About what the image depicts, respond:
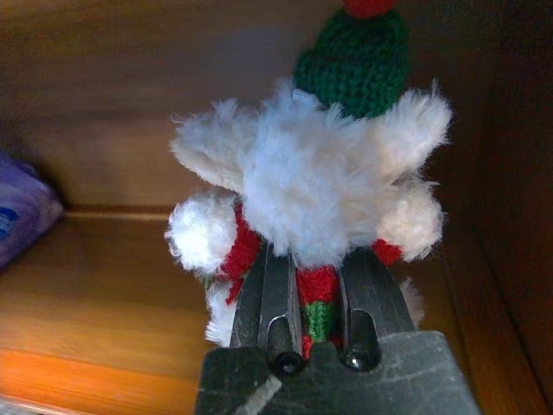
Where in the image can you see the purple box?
(22, 216)

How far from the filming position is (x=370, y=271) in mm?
75

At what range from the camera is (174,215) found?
107 mm

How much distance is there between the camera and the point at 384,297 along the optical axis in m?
0.071

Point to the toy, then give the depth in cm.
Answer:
(316, 185), 7.6 cm

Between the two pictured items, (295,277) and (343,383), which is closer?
(343,383)

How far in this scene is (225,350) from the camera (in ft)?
0.208

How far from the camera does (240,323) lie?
72mm

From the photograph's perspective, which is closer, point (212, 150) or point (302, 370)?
point (302, 370)

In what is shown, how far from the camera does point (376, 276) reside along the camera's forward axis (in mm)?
74

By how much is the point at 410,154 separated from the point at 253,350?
60mm

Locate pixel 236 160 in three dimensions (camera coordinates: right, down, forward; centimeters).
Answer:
(-0.9, -1.2, 8.8)

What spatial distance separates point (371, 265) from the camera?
76 mm

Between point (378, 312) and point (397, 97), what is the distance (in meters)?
0.054

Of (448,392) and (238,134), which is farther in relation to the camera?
(238,134)

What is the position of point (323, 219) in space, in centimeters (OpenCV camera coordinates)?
(1.1, 0.3, 7.6)

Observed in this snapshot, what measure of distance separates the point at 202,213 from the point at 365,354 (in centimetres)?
5.8

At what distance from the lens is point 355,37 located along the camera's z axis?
0.095 metres
